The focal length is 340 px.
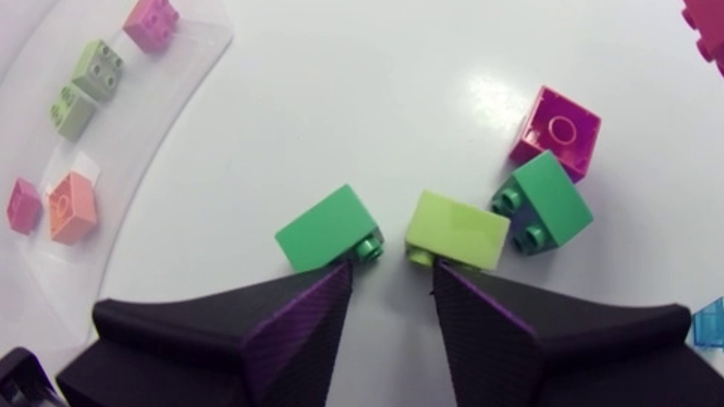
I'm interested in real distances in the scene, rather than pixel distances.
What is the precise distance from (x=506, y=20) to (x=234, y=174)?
0.170m

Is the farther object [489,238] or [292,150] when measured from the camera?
[292,150]

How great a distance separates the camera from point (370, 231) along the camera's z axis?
0.109 meters

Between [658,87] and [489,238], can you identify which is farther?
[658,87]

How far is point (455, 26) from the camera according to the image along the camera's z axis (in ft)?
0.535

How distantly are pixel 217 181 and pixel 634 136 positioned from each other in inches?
8.58

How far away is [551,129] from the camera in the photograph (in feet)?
0.408

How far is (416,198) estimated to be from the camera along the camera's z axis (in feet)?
0.468

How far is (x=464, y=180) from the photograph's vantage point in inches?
5.58

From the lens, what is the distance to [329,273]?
90mm

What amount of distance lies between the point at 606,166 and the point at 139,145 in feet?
0.842

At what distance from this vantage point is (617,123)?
0.137 metres

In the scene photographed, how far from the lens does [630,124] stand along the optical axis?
13.6cm

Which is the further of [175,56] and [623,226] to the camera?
[175,56]

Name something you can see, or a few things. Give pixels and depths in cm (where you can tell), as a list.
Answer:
- small pink brick (24, 205)
- light green brick (89, 86)
- orange brick (72, 205)
- lime brick (456, 229): 10.5 cm

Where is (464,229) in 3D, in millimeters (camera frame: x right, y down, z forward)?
(33, 9, 105)

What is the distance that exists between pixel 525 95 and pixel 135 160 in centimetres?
22.0

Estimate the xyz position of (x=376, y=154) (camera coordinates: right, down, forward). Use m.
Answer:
(0.006, -0.022, 0.150)
